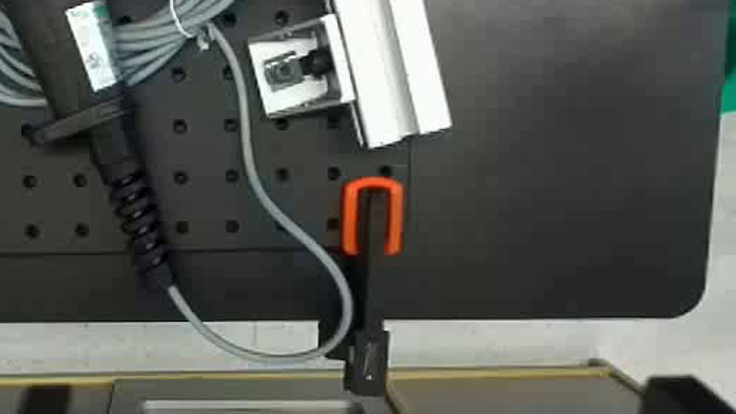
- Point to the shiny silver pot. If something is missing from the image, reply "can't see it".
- can't see it
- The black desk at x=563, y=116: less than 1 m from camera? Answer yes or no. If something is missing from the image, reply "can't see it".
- Yes.
